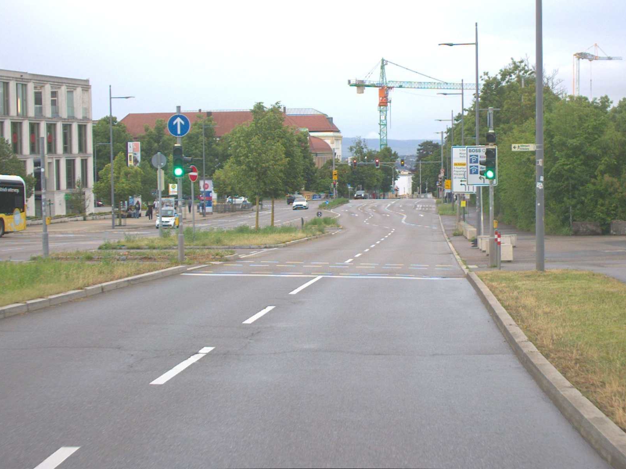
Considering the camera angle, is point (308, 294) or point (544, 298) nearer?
point (544, 298)

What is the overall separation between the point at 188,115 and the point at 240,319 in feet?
60.6

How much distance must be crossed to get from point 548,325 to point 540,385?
4.53 m

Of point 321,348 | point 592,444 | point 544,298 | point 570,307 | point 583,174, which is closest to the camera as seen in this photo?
point 592,444

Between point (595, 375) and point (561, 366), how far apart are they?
0.59 m

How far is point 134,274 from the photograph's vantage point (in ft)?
85.0

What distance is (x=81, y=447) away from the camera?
8.29 m

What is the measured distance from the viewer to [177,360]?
42.4ft

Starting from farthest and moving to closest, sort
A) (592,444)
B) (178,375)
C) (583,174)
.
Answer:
(583,174), (178,375), (592,444)

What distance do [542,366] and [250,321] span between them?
5791 millimetres

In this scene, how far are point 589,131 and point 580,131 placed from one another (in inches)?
28.9

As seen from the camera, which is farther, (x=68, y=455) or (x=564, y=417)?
(x=564, y=417)

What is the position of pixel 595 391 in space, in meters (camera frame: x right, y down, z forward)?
(2.18, 1.21, 10.35)

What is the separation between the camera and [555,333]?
14.8m

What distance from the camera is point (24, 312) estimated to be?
18279mm

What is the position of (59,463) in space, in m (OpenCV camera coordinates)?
(-1.48, 1.33, 7.84)

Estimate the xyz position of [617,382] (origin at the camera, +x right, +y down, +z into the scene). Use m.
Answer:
(2.45, 1.19, 10.79)

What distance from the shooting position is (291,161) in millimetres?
66812

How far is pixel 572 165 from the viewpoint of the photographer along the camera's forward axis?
68342 millimetres

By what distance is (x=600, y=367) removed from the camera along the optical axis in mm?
11902

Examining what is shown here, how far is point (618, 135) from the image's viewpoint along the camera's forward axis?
67531 mm

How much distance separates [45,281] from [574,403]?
13.6 m

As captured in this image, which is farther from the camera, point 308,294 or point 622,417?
point 308,294
